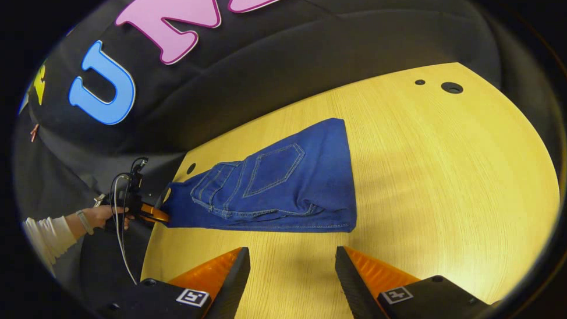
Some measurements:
What distance is pixel (324, 177) from the camera at?
Looks like 26.3 cm.
Pick the farther one: the jeans at (285, 190) or the back pocket at (275, 170).
Probably the back pocket.
From this vantage point, how far off is pixel (339, 112)?
Its depth is about 37.3 cm.
